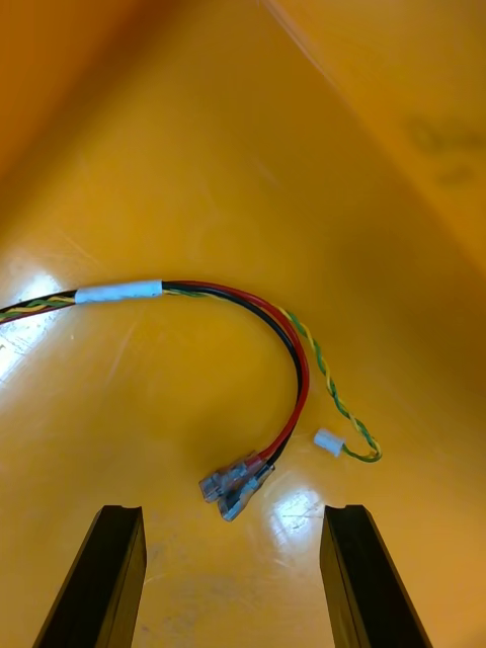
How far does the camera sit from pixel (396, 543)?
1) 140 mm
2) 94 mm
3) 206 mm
1) 140 mm

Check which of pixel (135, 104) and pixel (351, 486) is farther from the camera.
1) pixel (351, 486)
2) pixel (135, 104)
1) pixel (351, 486)

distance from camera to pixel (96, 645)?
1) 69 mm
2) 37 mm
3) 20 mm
1) 69 mm

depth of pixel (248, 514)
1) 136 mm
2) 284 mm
1) 136 mm

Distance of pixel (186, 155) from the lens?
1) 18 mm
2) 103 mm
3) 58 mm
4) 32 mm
2) 103 mm

